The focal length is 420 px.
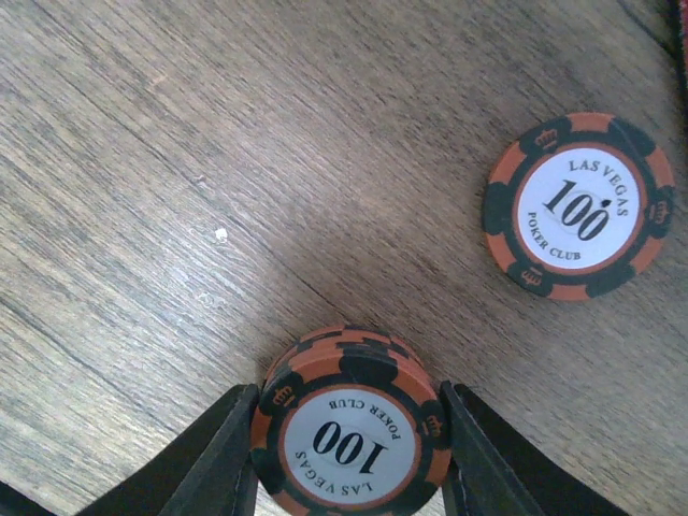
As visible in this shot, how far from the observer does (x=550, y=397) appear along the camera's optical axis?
10.1 centimetres

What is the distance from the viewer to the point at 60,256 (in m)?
0.097

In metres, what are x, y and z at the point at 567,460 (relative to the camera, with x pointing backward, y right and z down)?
(-0.104, 0.056, 0.051)

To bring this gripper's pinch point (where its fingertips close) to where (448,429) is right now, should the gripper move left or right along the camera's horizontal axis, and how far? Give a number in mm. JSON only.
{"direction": "right", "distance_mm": 20}

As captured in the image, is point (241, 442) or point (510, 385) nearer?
point (241, 442)

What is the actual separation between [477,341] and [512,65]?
0.061m

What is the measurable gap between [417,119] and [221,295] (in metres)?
0.059

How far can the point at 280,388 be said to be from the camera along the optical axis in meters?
0.081

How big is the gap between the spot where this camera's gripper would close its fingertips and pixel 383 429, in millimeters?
15

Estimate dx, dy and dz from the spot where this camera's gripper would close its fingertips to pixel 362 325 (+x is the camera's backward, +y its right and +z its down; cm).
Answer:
(-0.3, 0.3, -1.9)

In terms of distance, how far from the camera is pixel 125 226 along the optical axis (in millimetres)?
95

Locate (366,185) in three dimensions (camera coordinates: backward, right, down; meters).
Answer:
(-0.092, 0.005, -0.016)

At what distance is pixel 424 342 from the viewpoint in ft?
0.324

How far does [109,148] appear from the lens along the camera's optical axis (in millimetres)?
92

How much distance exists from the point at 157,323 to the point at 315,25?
76mm

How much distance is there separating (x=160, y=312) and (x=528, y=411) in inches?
3.61

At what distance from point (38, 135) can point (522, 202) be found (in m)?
0.107

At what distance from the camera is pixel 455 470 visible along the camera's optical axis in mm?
82

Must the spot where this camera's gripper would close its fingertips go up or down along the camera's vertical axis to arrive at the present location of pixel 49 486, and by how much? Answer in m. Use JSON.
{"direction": "down", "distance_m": 0.026}

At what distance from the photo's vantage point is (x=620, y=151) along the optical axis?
0.086 m

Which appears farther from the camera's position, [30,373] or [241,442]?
[30,373]

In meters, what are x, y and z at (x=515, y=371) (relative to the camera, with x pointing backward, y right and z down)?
(-0.100, 0.041, 0.027)

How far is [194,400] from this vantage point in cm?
10.4

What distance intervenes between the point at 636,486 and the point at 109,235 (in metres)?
0.143
